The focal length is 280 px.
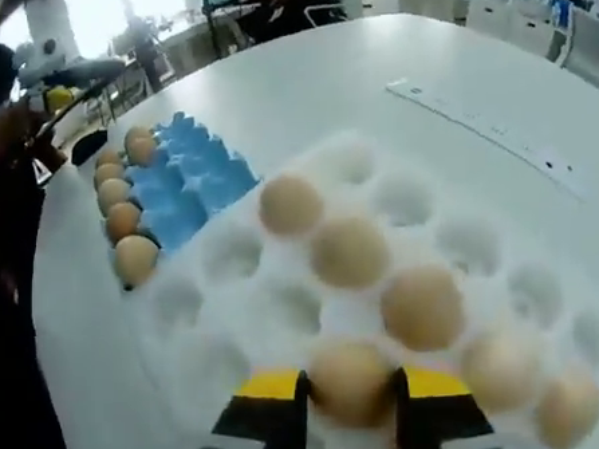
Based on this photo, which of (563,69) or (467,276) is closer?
(467,276)

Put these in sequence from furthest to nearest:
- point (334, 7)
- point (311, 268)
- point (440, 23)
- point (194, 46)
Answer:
point (194, 46) > point (334, 7) > point (440, 23) > point (311, 268)

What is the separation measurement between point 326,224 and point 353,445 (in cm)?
12.0

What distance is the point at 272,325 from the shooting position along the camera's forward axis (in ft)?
0.470

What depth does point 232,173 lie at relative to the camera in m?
0.238

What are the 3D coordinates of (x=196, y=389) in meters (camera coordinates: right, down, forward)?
(-0.061, 0.088, 0.129)

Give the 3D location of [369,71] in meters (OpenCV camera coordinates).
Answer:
(0.100, -0.246, 0.393)

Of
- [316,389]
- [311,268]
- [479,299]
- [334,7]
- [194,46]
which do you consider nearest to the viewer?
[316,389]

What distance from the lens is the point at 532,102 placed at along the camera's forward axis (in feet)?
0.975

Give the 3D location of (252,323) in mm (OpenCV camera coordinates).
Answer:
(-27, 53, 146)

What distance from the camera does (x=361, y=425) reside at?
97mm

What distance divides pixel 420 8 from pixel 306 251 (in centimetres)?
348.8

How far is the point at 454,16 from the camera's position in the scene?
2643 mm

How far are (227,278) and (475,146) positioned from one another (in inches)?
10.43

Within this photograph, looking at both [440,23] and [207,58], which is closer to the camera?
[440,23]

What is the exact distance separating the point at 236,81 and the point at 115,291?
1.310ft

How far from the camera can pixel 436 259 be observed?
143 millimetres

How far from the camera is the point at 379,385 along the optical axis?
94 millimetres

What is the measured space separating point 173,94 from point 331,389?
1.954ft

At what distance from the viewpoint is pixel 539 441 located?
64 mm

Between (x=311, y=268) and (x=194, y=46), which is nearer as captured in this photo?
(x=311, y=268)

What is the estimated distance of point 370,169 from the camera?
200 mm

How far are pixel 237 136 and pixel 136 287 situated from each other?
0.215 metres
